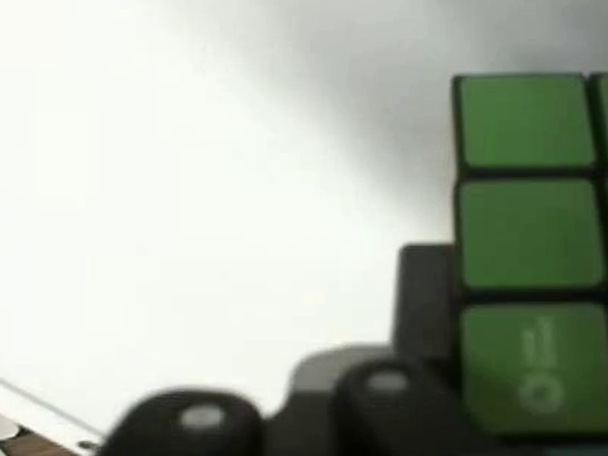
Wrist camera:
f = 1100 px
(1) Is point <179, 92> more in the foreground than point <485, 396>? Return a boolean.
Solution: false
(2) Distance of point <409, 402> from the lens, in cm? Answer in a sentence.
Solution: Point <409, 402> is at a depth of 11.7cm.
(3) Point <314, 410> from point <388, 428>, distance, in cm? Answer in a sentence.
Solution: Point <314, 410> and point <388, 428> are 1.8cm apart.
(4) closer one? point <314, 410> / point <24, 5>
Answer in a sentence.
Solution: Checking point <314, 410> against point <24, 5>, the one with less depth is point <314, 410>.
